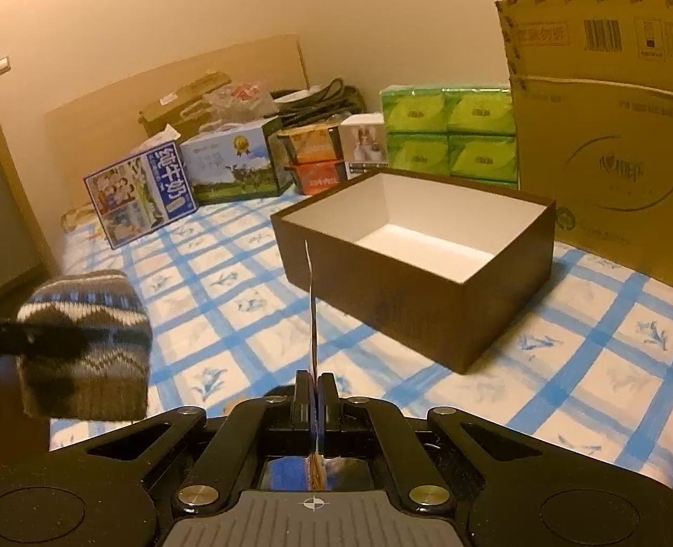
Between point (129, 258) and point (196, 299), the nearer to the camera turns out to be point (196, 299).
The distance separating point (604, 150) and point (235, 292) is roughly 24.3 in.
Seen from the camera, point (604, 150) lies at a depth of 17.6 in.
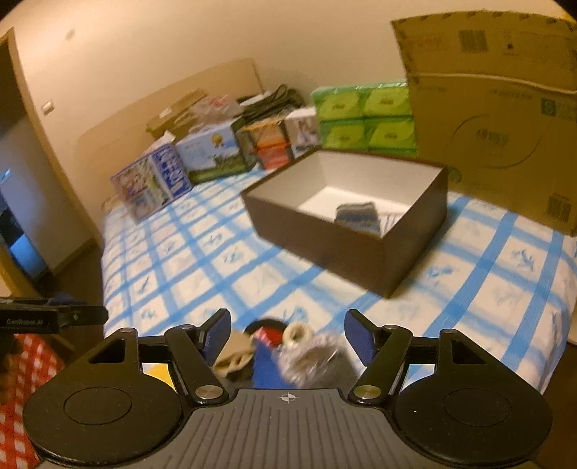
Between point (458, 87) and point (151, 249), the nearer to the camera turns out to be point (458, 87).
The distance separating point (347, 110) and point (324, 23) is roughly 34.6 in.
Seen from the camera, point (324, 23) lies at a depth of 39.5 in.
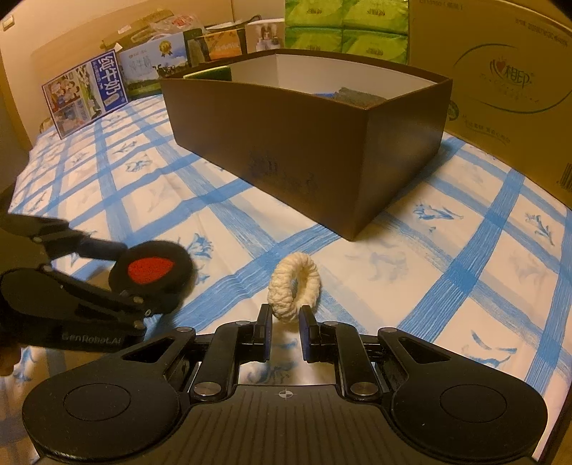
Between point (386, 290) and point (221, 148), the nearer to the camera turns out to be point (386, 290).
The distance separating point (382, 58) and point (470, 216) is roughly 14.1 in.
Seen from the camera, point (470, 216) lies at a depth of 9.4 in.
